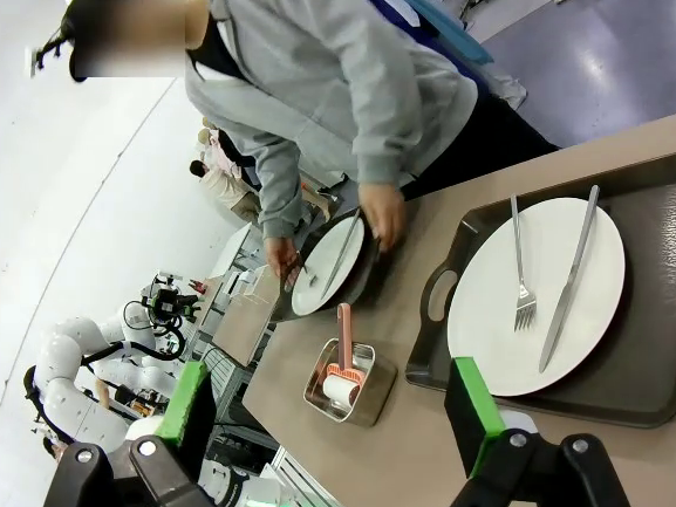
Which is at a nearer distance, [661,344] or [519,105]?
[661,344]

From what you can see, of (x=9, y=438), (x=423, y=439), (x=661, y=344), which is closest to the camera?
(x=661, y=344)

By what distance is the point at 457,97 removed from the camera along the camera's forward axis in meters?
0.810

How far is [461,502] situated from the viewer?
76 mm

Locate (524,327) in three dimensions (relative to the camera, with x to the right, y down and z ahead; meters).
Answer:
(0.216, 0.086, 0.458)

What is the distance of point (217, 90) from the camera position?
2.704 ft

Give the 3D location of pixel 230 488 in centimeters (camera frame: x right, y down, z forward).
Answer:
(-26.5, 57.6, 91.2)

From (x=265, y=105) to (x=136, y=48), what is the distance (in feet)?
0.964

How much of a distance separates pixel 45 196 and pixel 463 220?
15.893 ft

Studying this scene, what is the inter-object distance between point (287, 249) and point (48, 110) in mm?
4639

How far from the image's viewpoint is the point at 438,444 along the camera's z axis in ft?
1.597

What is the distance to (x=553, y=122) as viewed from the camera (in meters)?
1.944

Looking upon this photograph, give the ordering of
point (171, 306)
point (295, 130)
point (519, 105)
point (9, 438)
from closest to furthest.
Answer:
point (295, 130) < point (171, 306) < point (519, 105) < point (9, 438)

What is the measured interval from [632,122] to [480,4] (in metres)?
2.882

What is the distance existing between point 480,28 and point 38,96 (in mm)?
4860

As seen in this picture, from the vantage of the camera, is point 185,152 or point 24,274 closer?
point 24,274

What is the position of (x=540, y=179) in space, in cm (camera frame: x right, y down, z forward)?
(30.0, -11.0, 57.7)

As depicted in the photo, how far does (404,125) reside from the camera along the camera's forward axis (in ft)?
2.265

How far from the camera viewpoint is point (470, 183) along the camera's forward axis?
0.743 metres

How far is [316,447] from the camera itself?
28.05 inches

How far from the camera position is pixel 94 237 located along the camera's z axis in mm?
4225

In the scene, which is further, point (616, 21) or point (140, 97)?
point (140, 97)

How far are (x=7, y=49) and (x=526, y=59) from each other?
5.603 metres
